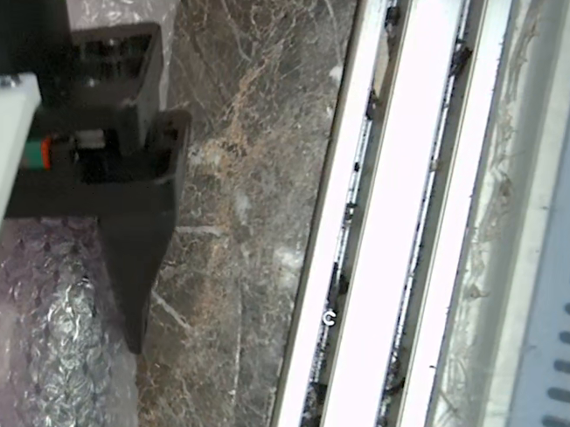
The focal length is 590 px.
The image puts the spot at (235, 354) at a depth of 26.1 cm.
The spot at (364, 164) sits 28.4 cm from the camera.
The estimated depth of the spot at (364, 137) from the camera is 28.6 cm.
